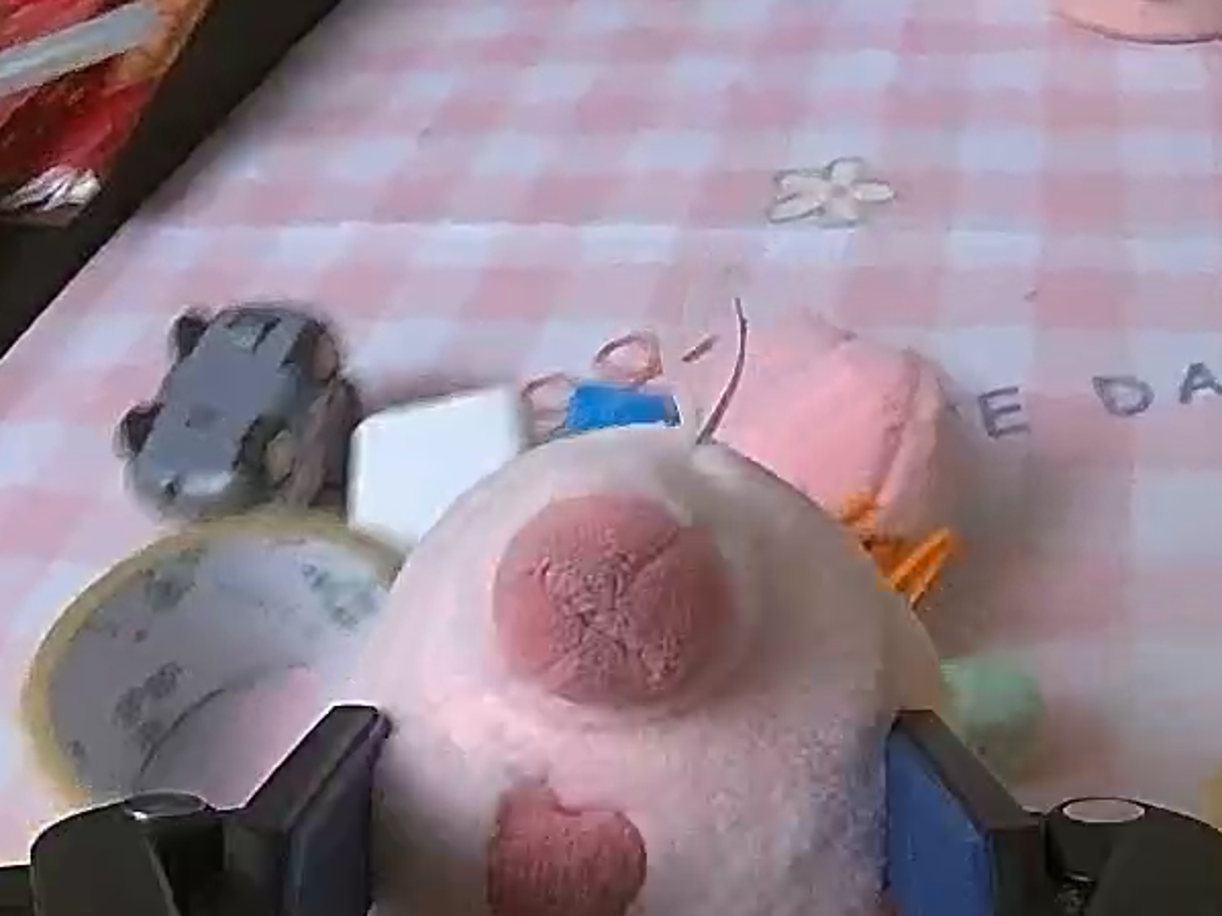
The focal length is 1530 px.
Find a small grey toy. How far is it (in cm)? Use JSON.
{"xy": [253, 411], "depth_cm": 35.0}
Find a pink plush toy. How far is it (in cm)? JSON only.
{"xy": [639, 668], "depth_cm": 12.8}
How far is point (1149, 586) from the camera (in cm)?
31.5
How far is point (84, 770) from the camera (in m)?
0.283
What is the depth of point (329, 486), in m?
0.362
